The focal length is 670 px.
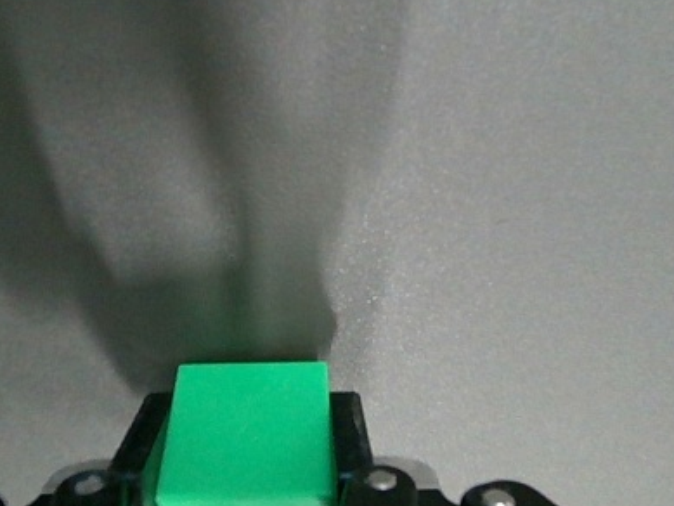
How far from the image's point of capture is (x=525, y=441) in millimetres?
197

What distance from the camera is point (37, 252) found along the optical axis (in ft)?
0.428

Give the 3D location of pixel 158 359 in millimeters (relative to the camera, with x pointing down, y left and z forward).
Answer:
(24, 41, 153)

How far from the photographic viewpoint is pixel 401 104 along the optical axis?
0.126 m

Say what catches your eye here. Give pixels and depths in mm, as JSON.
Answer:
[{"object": "green cube", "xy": [246, 468], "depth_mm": 134}]

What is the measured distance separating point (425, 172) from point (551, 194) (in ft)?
0.098

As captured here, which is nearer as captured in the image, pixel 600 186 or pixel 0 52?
pixel 0 52

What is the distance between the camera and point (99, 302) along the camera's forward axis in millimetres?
141

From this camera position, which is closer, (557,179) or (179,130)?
(179,130)

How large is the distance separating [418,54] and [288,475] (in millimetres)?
84

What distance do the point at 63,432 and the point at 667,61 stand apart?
156 mm

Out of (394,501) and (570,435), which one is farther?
(570,435)

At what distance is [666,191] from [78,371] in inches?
5.39

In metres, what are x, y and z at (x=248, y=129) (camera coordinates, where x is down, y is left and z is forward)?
(-0.023, 0.016, 0.123)

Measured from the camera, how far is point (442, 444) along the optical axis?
0.192 metres

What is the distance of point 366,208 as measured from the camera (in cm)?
13.9

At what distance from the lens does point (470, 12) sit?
117 mm

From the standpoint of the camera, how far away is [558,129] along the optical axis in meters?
0.135
